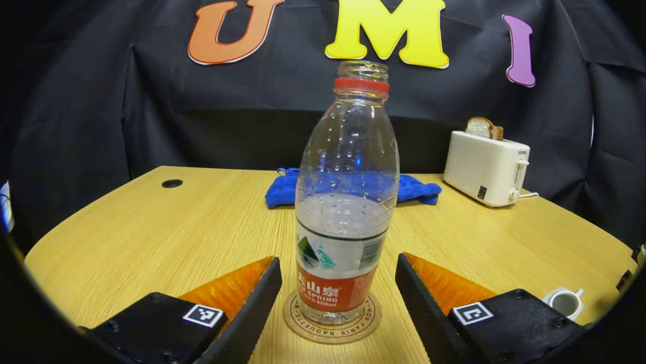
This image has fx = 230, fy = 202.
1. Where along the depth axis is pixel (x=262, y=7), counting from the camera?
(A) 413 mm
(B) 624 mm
(A)
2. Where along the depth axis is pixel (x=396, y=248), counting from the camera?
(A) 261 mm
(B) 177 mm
(A)
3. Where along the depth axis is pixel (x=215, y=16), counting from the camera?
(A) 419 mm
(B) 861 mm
(A)
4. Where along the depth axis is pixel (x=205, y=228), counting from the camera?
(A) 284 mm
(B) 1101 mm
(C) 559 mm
(A)
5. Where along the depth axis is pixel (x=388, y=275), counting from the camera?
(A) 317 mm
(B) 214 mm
(B)
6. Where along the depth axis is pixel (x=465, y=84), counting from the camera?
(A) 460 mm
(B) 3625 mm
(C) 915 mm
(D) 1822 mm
(A)
